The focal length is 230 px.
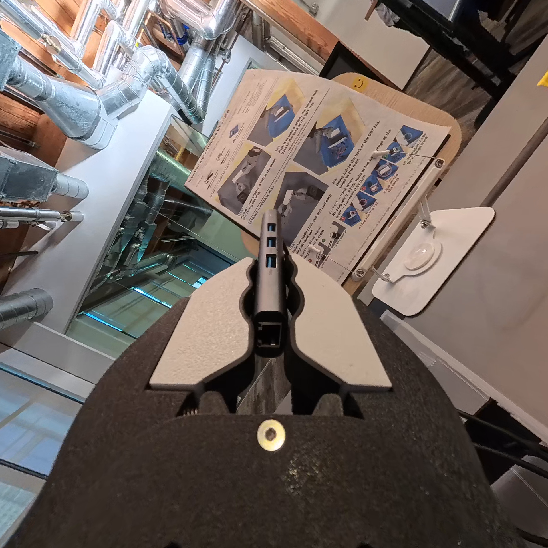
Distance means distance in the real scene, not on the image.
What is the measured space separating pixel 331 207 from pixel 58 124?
274.0 centimetres

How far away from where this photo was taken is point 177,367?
6.7cm

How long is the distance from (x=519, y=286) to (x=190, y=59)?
3819 millimetres

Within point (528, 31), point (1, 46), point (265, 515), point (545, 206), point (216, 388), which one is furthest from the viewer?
point (528, 31)

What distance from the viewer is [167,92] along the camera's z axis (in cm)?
275.0

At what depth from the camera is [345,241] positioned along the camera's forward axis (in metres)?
0.380

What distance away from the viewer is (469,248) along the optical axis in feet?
1.233

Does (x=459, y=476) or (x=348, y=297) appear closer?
(x=459, y=476)

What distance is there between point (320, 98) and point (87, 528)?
19.53 inches

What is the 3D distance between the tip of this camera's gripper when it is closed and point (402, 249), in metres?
0.490

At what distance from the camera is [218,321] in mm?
83

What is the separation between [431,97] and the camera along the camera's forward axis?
291.7 cm

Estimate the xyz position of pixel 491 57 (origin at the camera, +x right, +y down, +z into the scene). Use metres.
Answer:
(1.602, -1.594, 1.695)

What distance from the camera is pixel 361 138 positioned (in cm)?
37.1

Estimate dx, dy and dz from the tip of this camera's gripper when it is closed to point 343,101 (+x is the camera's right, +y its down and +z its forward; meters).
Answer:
(0.114, -0.273, 0.231)

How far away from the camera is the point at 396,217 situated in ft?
1.172

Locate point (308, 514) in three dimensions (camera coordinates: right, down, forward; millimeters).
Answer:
(6, 41, 39)

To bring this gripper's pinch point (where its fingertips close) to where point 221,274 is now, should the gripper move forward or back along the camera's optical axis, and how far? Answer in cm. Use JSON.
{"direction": "back", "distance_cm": 3.5}

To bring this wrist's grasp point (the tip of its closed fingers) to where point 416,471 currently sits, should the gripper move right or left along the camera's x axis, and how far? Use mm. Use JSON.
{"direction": "right", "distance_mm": 29}

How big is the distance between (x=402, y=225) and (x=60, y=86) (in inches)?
105.95

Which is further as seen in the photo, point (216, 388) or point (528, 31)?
point (528, 31)

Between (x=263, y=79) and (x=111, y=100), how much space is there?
8.297 ft

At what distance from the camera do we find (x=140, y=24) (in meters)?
2.059

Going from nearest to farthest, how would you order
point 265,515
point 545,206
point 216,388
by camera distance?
point 265,515
point 216,388
point 545,206

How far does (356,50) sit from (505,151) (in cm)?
518.6

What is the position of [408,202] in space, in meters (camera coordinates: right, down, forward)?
(0.198, -0.105, 0.338)

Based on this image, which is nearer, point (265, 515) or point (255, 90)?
point (265, 515)
